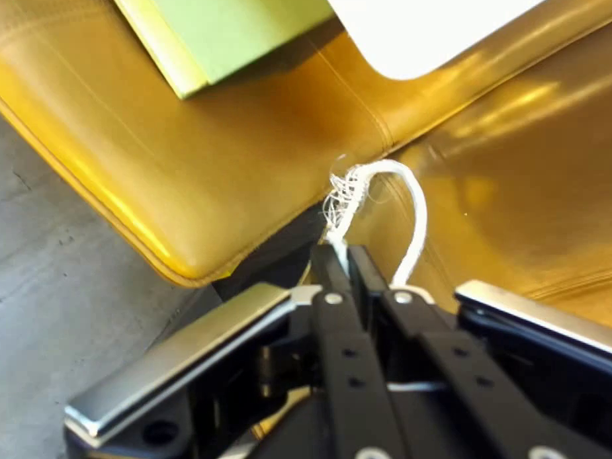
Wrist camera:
Distance to the spot at pixel [210, 88] exceeds distance to the spot at pixel [143, 207] by how much in cm?

6.9 centimeters farther.

Distance to the spot at pixel [505, 284] exceeds distance to the spot at pixel [605, 177] by how much in cm?

7.3 centimeters farther.

Distance to the spot at pixel [539, 221] exceeds distance to the spot at pixel [194, 90] by how much in cm?

16.6 centimeters farther.

How far back from the lens is the spot at pixel [374, 59] in cm?

29.4 centimeters, roughly.

